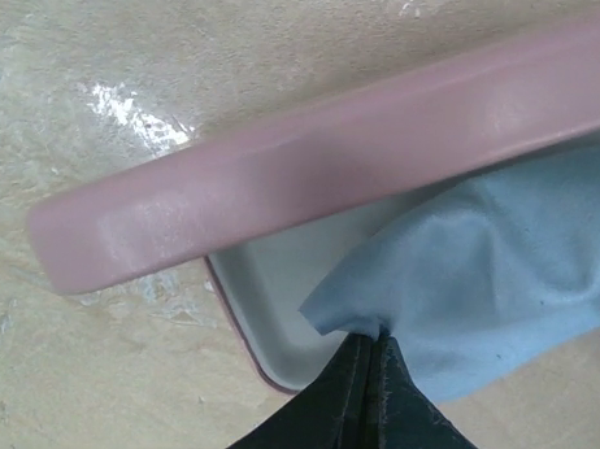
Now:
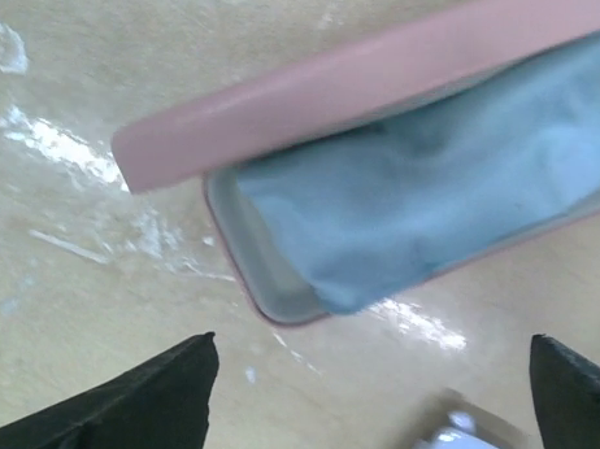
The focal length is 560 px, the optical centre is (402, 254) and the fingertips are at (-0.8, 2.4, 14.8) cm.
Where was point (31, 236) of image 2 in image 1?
[8, 273]
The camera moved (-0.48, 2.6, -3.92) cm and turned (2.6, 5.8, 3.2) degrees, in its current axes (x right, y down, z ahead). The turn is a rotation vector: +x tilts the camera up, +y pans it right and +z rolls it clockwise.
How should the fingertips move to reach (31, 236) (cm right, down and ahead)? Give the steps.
Match in image 1: (8, 273)
Lens distortion: small
Without the rotation = (8, 273) rotated by (-2.6, -5.8, -3.2) degrees = (-83, 327)
Disparity in x = -83 − 31 = -114 px
Pixels from centre = -83 − 402 = -485 px
Depth = (focal length × move right − pixels from centre × move ahead) ÷ disparity = (560 × (-0.48) − (-485) × (-3.92)) ÷ (-114) = (-268.8 − 1901.2) ÷ (-114) = -2170 ÷ (-114) = 19.0 cm
Right of the camera = (x − centre x) × depth ÷ focal length = (31 − 402) × 19.0 ÷ 560 = -12.6 cm
Down from the camera = (y − centre y) × depth ÷ focal length = (236 − 254) × 19.0 ÷ 560 = -0.6 cm
From the fingertips = (right, down, depth) − fingertips = (-12.6, -0.6, 19.0) − (-0.8, 2.4, 14.8) = (-11.8, -3.0, 4.2) cm
Between the fingers? no
